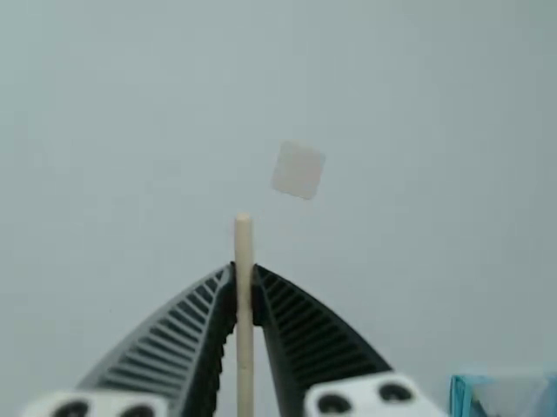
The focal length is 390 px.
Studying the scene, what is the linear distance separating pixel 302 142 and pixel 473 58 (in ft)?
0.72

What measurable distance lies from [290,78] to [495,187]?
279 mm

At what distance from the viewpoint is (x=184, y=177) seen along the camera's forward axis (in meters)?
0.39

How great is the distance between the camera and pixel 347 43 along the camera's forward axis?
40.9 cm

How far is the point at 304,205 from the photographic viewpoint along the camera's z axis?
1.376 ft

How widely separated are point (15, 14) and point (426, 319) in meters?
0.52

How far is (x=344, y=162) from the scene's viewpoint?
0.42m

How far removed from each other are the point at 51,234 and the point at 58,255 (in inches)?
0.79

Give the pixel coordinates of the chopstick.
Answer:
[242, 239]

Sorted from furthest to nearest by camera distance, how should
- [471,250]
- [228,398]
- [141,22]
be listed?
1. [471,250]
2. [228,398]
3. [141,22]

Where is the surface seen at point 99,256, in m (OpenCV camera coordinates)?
(-0.166, 0.044, 0.370)

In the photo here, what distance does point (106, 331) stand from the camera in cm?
37.8

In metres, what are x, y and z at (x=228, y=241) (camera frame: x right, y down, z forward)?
(-0.050, 0.032, 0.401)

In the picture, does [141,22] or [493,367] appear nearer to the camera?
[141,22]

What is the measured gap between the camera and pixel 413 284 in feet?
1.52

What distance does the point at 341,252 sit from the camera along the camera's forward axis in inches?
17.21

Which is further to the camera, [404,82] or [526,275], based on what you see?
[526,275]

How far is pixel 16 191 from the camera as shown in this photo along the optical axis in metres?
0.34
